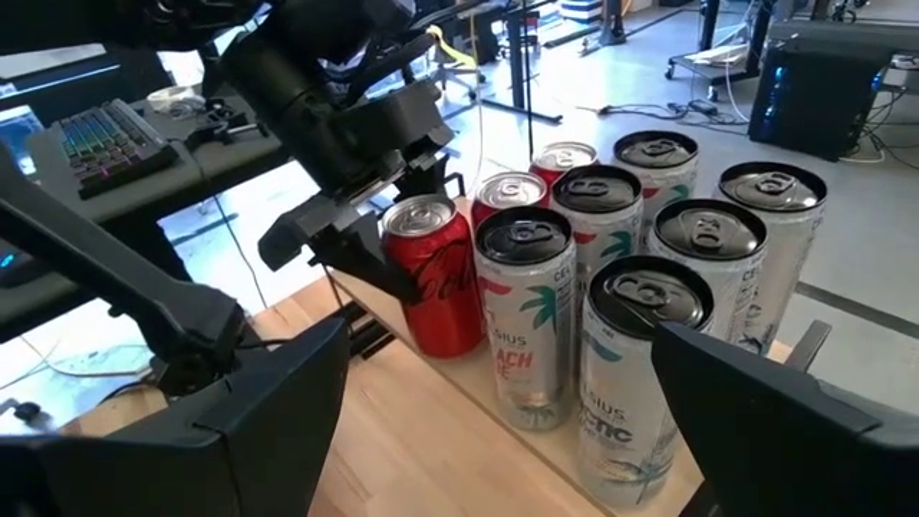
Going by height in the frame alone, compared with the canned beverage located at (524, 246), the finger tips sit lower.
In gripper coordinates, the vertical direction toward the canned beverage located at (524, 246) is down.
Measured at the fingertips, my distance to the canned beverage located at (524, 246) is 14.8 cm.
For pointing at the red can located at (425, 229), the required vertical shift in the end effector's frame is down.
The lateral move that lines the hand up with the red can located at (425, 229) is 4.1 cm left.
